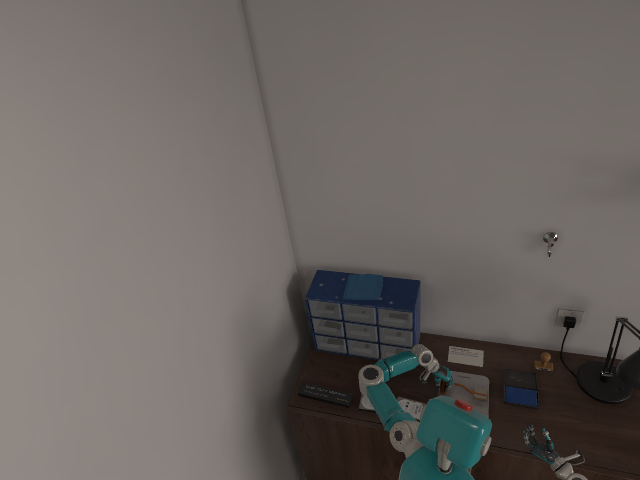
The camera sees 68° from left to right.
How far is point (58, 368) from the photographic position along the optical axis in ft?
2.669

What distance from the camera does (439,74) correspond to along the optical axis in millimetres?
1283

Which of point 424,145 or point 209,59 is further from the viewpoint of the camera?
point 424,145

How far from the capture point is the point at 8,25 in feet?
2.230

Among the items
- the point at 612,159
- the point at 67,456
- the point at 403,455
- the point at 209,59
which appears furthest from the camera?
the point at 403,455

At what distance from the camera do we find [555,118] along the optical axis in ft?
4.159

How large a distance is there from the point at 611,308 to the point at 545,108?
774mm

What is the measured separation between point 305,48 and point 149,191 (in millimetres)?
643

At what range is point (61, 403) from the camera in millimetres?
826

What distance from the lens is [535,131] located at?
1.304 m

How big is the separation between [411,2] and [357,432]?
137.1 centimetres

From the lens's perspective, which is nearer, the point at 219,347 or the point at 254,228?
the point at 219,347

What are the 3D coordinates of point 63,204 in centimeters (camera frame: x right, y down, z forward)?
(-43.3, -6.0, 79.6)

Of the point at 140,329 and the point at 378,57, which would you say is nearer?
the point at 140,329

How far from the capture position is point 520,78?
1.231 meters

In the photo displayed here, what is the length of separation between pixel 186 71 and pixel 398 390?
1276mm

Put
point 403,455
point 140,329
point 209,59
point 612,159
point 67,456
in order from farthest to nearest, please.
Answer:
point 403,455
point 612,159
point 209,59
point 140,329
point 67,456

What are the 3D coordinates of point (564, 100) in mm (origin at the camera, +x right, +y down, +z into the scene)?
(639, -365, 1233)

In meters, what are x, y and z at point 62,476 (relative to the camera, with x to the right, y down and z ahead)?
(-0.459, 0.422, 0.841)

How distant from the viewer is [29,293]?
0.748 meters

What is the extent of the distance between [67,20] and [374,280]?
1.263 m

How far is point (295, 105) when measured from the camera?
57.64 inches

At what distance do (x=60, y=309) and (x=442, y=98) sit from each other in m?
1.071
